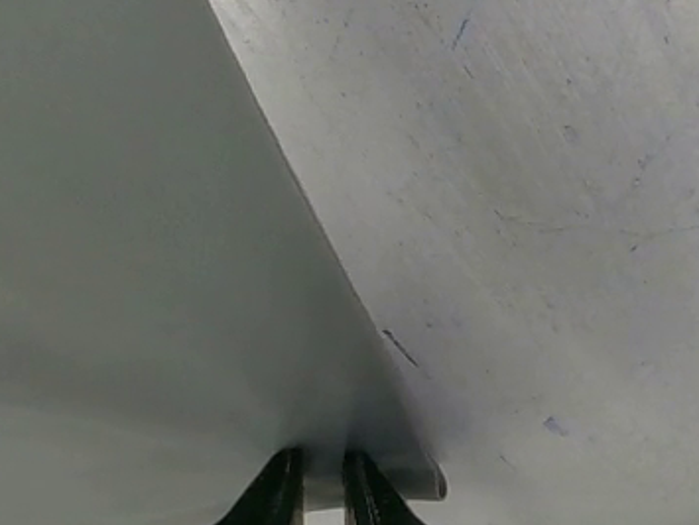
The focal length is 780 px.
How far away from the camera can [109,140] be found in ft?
0.351

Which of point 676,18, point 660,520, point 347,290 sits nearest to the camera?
point 676,18

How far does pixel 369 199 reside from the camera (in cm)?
11.3

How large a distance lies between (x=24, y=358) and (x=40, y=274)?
2.1 centimetres

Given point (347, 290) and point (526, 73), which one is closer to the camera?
point (526, 73)

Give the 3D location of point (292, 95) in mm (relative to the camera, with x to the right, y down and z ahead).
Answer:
(-8, -22, 104)

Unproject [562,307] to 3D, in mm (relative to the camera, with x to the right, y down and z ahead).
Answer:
(33, 7, 122)

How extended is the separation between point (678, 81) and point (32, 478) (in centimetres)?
14.0

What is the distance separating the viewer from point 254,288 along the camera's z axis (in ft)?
0.398

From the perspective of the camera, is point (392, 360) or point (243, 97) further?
point (392, 360)

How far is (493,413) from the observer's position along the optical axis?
0.138 m

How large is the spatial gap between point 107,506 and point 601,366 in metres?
0.106

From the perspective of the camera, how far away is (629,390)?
13.1cm

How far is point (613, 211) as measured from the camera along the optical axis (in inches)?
4.36

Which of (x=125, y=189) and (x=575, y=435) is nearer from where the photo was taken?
(x=125, y=189)

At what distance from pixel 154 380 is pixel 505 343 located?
0.061 m

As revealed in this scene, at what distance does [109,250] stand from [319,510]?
73mm

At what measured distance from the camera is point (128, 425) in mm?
143

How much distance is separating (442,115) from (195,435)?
0.254 ft

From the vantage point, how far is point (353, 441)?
0.464 feet

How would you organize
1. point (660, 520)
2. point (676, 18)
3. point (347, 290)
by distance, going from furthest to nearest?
point (660, 520) → point (347, 290) → point (676, 18)

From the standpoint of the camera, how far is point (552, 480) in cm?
14.8

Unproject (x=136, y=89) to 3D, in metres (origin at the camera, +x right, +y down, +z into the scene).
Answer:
(-0.028, -0.023, 0.103)
